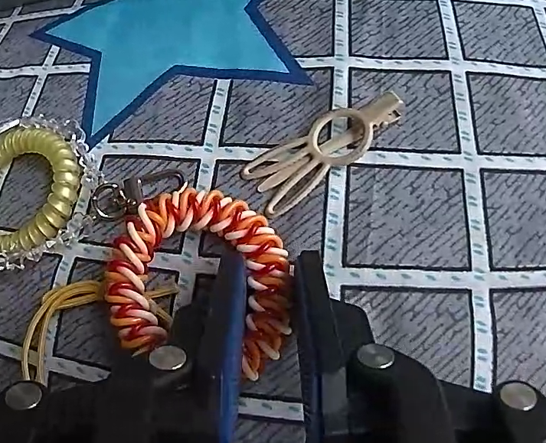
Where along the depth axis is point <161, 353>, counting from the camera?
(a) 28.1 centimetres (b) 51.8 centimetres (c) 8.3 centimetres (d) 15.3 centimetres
c
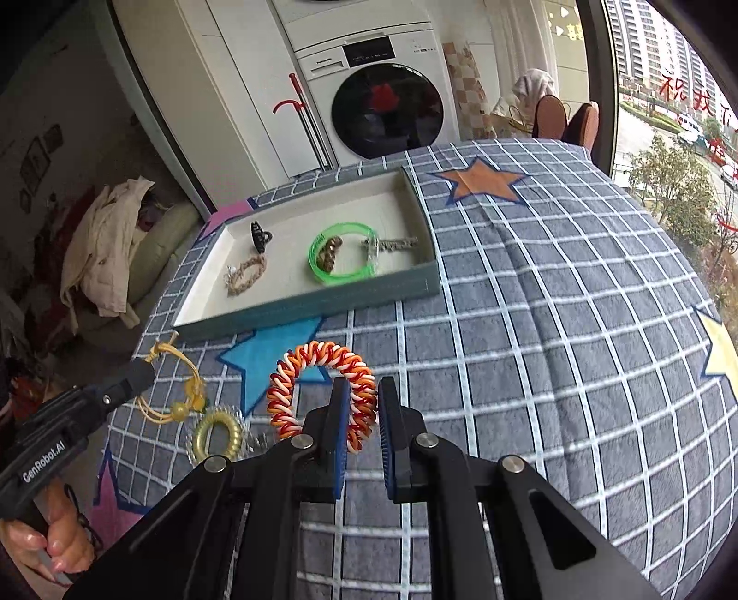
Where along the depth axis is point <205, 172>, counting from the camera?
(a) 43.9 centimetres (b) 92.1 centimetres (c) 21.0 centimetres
b
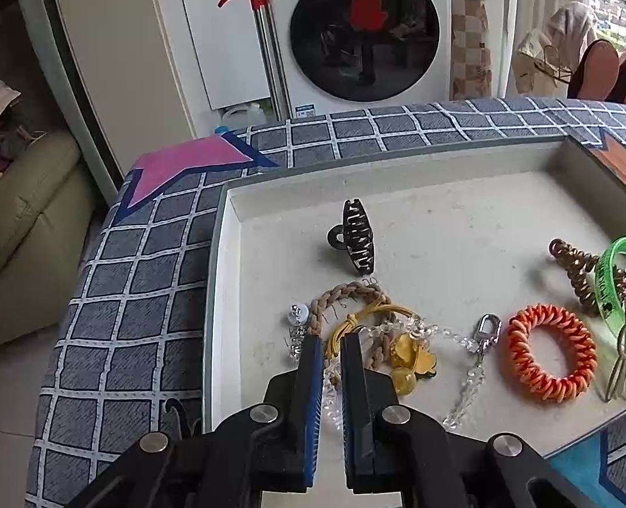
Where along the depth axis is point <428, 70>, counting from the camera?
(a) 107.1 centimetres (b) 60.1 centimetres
a
